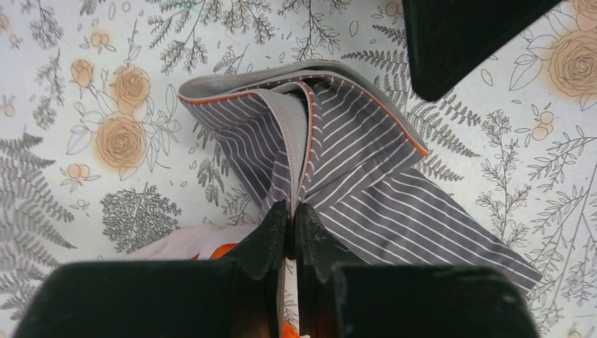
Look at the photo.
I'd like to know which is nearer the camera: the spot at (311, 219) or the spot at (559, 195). the spot at (311, 219)
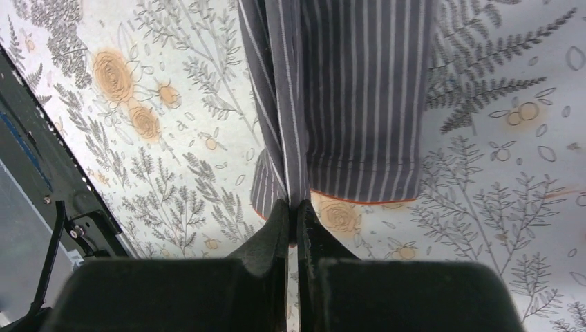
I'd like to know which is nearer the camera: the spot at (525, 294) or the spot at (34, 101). the spot at (525, 294)
